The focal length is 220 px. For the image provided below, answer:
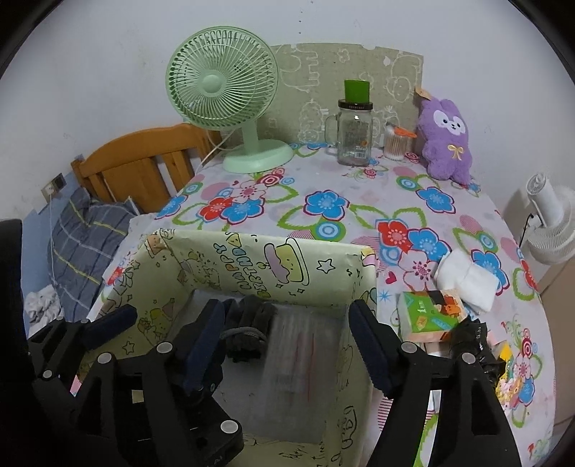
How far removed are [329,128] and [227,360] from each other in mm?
555

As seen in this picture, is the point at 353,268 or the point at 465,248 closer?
the point at 353,268

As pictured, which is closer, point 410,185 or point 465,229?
point 465,229

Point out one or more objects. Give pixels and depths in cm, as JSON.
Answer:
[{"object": "table", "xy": [323, 179], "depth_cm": 40.6}]

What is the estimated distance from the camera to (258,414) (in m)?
0.15

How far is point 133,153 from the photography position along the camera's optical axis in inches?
24.75

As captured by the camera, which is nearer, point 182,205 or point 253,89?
point 253,89

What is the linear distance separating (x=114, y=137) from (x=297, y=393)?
100.6cm

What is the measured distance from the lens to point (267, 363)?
0.586ft

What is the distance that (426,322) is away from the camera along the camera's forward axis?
0.541 feet

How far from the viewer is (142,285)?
0.17 m

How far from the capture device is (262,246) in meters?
0.17

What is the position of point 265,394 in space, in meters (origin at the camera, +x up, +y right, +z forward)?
(-0.127, -0.017, 0.159)

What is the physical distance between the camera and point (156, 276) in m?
0.18

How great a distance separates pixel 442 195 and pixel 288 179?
310mm

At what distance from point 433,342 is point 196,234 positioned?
244 mm

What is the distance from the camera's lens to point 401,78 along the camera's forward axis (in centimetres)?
36.6

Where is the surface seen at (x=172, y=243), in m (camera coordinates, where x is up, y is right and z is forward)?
(0.003, -0.106, 0.189)
